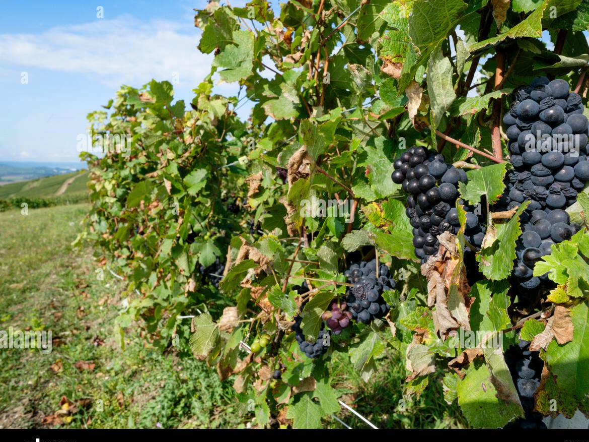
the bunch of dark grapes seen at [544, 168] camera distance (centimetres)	37.1
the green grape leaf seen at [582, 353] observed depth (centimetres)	34.4
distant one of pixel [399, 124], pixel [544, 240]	pixel [399, 124]
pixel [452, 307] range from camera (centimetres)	38.5
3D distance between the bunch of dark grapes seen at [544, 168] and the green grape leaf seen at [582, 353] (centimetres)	14.8
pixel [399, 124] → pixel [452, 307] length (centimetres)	20.7
